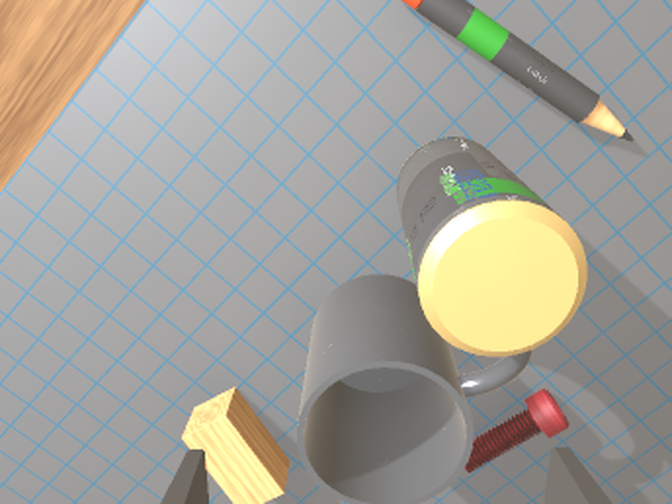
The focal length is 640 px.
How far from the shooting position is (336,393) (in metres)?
0.342

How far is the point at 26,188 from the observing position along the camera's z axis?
1.090ft

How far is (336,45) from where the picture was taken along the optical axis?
30.6cm

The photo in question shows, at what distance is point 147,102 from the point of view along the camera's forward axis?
12.47 inches

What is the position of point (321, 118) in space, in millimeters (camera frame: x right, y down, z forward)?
(-7, -64, 316)

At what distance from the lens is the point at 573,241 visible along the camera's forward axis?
7.67 inches

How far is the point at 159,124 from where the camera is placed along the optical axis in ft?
1.049

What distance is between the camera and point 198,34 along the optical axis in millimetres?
306

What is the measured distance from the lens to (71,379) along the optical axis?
0.368 metres
